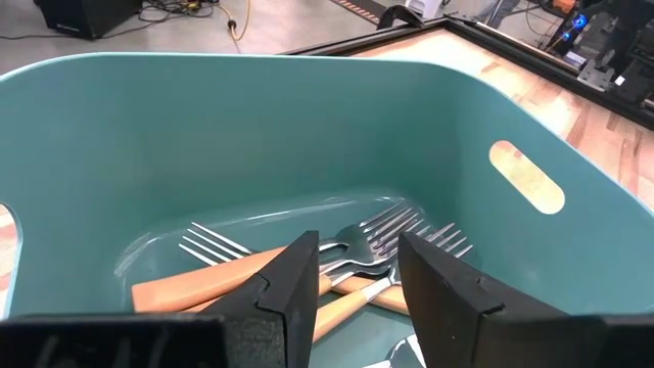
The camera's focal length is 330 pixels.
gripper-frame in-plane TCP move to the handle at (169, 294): 4.1 inches to the left / 2.8 inches down
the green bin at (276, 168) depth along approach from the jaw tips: 6.4 inches
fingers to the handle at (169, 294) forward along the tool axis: 2.5 inches
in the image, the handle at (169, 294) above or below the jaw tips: below
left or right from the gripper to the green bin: left
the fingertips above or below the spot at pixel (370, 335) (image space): above
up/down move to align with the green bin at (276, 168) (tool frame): 0.9 inches down
